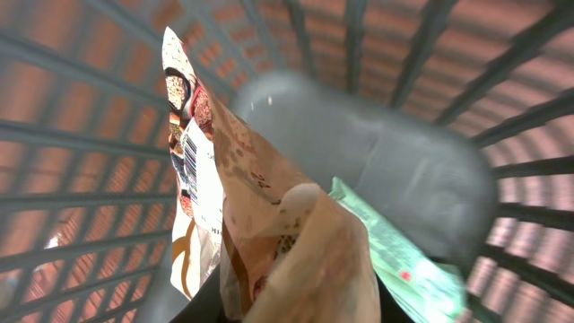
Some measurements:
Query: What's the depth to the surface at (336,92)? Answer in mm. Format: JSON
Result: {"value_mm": 243}
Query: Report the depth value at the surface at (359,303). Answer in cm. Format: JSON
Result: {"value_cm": 5.9}
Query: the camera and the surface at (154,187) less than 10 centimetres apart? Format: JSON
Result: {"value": false}
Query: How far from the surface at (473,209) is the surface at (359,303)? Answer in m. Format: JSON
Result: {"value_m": 0.192}
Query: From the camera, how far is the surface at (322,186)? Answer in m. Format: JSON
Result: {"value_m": 0.245}
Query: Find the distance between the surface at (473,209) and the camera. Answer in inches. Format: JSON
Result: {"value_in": 8.3}
